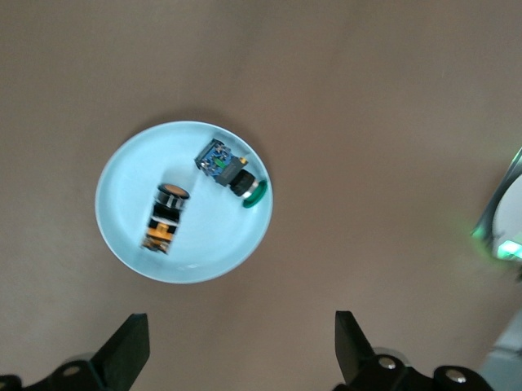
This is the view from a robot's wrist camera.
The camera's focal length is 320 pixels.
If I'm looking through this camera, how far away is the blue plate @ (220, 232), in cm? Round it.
38 centimetres
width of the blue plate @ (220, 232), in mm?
185 millimetres
